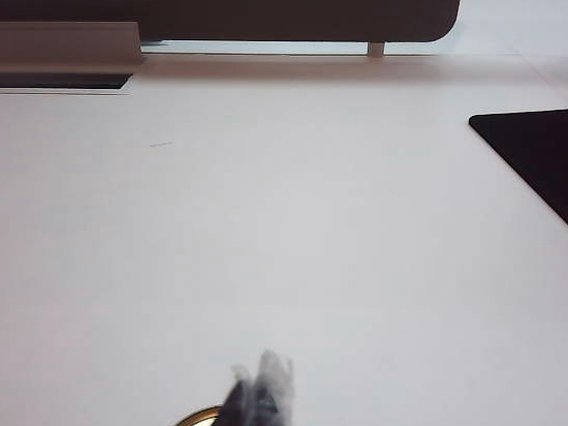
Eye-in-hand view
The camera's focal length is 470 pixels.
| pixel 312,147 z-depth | 45.5 centimeters |
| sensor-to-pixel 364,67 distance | 64.1 centimeters |
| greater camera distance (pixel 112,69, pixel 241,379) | pixel 112,69 |
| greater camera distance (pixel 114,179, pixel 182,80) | pixel 182,80 |
